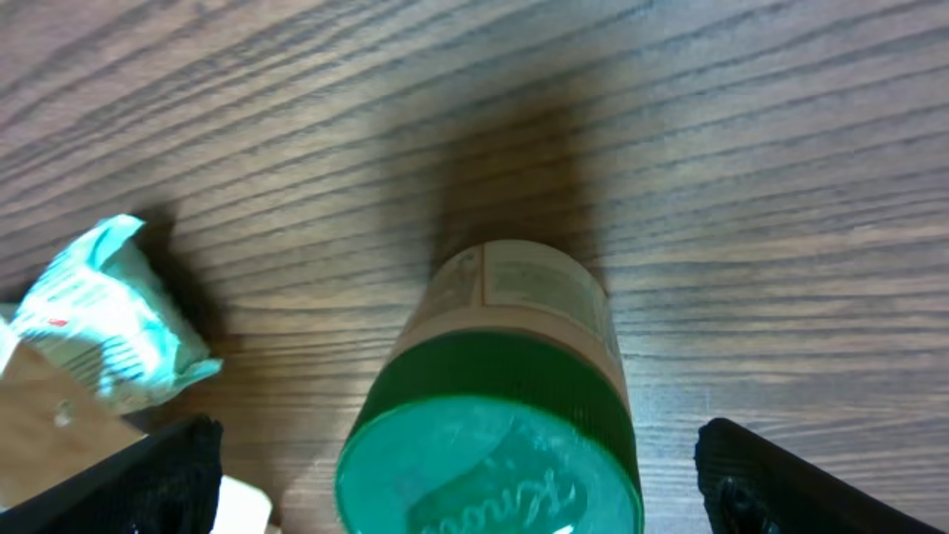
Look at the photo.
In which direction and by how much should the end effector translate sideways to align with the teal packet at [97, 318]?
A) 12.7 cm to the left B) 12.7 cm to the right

A)

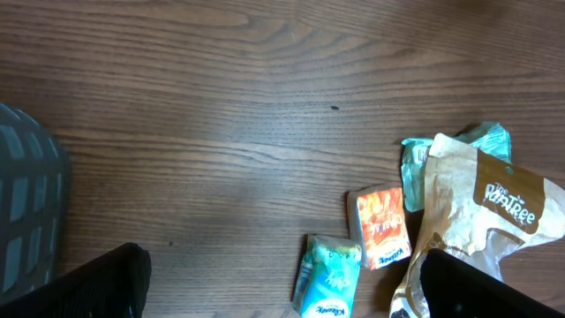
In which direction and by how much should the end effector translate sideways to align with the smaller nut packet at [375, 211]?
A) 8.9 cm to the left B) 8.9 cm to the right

B)

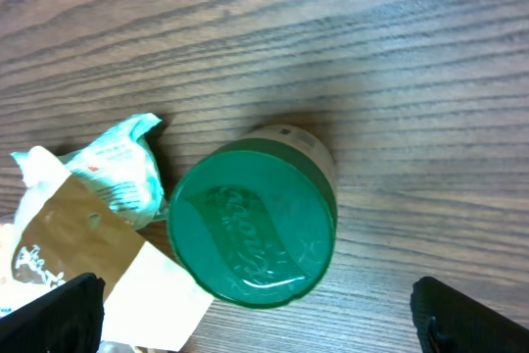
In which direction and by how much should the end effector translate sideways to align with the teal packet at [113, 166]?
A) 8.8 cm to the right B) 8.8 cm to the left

B)

